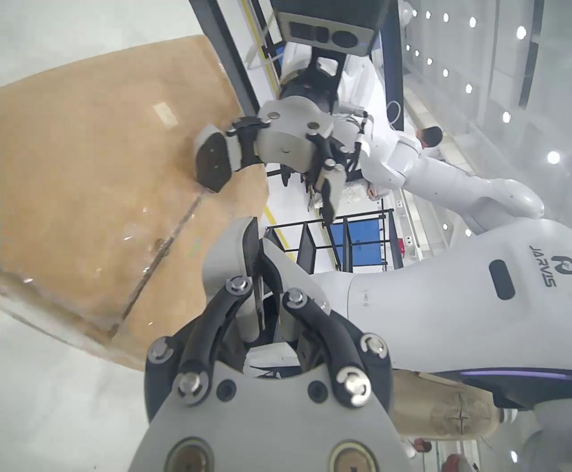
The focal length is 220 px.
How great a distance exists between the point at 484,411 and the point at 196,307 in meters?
1.404

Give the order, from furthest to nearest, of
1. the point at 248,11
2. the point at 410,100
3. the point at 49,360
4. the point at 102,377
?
1. the point at 410,100
2. the point at 248,11
3. the point at 102,377
4. the point at 49,360

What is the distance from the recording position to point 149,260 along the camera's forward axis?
0.502 ft

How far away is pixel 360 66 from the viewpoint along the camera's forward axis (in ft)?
0.818

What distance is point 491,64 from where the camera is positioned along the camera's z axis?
3158mm

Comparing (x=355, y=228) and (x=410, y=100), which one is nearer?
(x=355, y=228)

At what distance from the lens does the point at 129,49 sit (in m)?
0.149

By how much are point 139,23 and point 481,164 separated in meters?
5.298

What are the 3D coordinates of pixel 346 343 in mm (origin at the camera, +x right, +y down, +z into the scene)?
(24, 34, 69)

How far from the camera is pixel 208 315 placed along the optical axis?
3.10 inches

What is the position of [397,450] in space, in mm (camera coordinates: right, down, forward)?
(29, 49, 45)

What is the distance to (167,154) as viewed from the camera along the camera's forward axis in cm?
17.4

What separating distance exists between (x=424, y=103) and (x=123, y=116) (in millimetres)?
6403

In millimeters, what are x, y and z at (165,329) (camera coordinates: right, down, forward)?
(-83, 69, 163)

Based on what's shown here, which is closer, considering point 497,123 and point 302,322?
point 302,322

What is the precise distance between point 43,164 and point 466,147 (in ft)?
18.631

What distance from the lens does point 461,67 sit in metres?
3.720

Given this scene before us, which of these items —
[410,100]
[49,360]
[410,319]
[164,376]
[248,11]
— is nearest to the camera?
[164,376]

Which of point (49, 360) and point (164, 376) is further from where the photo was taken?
point (49, 360)

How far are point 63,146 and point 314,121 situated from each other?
0.604 feet

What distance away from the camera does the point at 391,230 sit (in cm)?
151.8

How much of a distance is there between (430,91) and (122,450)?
6621 millimetres

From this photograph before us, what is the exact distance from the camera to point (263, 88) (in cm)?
235.7
